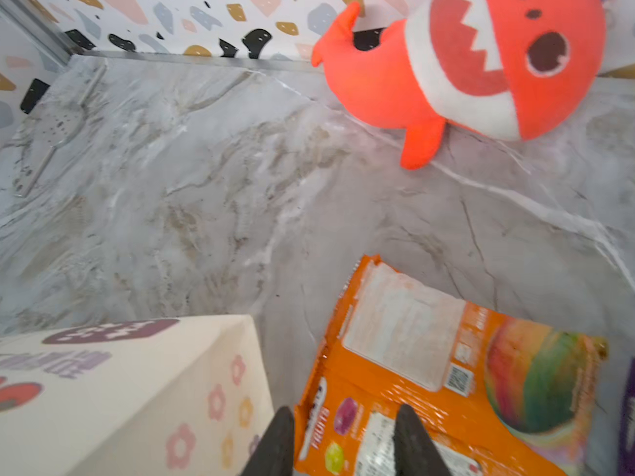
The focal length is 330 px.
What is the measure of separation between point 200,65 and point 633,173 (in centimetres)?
45.4

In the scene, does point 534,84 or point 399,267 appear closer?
point 534,84

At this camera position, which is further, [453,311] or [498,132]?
[498,132]

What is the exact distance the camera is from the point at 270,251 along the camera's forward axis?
28.2cm

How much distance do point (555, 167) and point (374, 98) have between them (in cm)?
14.5

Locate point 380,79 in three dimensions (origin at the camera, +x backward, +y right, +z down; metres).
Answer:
(-0.246, 0.049, -0.113)

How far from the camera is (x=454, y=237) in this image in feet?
0.77

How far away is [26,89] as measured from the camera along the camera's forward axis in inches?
22.03

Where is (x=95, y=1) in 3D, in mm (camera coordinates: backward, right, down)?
(-459, -290, -294)

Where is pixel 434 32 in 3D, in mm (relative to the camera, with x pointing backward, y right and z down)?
(-207, 77, -125)

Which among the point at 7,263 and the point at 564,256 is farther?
the point at 7,263

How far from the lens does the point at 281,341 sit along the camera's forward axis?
0.25 metres

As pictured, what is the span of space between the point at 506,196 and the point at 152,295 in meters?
0.30

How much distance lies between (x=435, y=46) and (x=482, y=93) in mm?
42

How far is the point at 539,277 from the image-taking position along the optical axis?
8.05 inches

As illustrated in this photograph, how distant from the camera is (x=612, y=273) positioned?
0.19m

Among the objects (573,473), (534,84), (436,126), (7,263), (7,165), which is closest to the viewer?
(573,473)

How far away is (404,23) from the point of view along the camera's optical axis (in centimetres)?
22.9

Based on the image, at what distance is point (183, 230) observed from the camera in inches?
12.73

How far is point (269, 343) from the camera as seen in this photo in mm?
250

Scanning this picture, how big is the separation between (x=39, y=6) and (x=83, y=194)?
334 millimetres

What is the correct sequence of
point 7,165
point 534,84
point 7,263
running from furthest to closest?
point 7,165 > point 7,263 > point 534,84

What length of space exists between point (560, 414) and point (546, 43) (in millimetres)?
189
